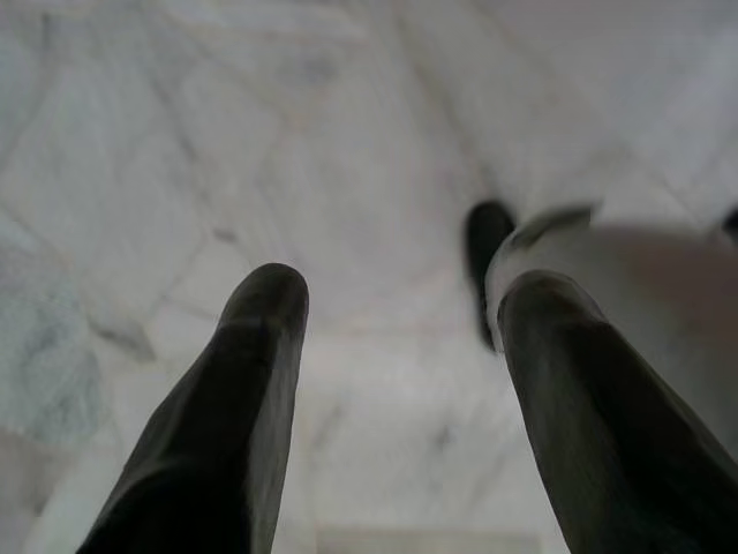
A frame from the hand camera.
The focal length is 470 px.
Judge whether pixel <203, 114> lies more than 90 cm away from the camera. Format: JSON

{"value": false}

What is the distance between the camera and pixel <262, 246>? [cm] Format: JSON

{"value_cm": 69.3}

So how far away from us is pixel <551, 118> in this picture? [cm] Format: JSON

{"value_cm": 60.0}

How far away does pixel <165, 38> sit from the point where this was shot? [cm] Format: JSON

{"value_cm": 66.0}

At what distance from the camera does pixel <123, 336> appear? [cm] Format: JSON

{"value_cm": 75.1}

how far pixel <262, 246> from pixel <165, 38>
[cm] Format: JSON

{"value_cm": 32.1}

